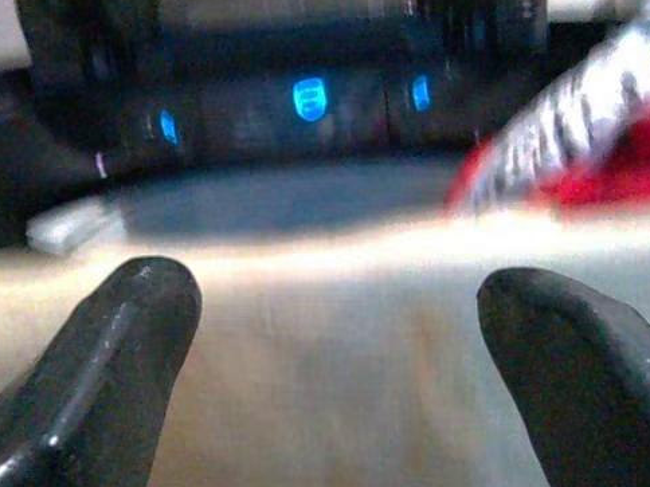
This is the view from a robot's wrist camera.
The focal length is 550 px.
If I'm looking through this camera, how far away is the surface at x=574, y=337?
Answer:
Roughly 0.08 m.
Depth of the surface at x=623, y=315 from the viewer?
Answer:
Maybe 0.08 m.
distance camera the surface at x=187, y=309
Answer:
The depth is 0.10 m.
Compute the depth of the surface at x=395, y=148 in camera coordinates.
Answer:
I'd estimate 0.65 m.
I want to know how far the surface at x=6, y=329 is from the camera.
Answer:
The camera is 0.16 m from the surface at x=6, y=329.
